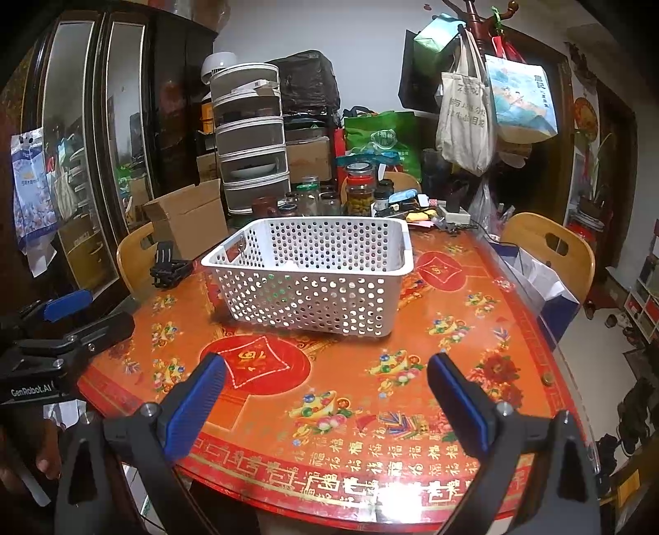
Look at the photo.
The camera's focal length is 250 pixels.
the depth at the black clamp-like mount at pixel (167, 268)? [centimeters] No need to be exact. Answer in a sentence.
The estimated depth of the black clamp-like mount at pixel (167, 268) from the camera is 54 cm.

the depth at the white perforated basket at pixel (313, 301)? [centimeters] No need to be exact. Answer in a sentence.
The estimated depth of the white perforated basket at pixel (313, 301) from the camera is 33 cm.

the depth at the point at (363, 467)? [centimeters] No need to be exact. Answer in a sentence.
The estimated depth of the point at (363, 467) from the camera is 21 cm.

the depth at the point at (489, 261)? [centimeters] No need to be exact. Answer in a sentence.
The estimated depth of the point at (489, 261) from the camera is 54 cm.

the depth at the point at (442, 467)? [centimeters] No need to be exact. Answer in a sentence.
The estimated depth of the point at (442, 467) from the camera is 19 cm.

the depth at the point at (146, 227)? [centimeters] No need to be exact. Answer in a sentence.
The estimated depth of the point at (146, 227) from the camera is 73 cm.

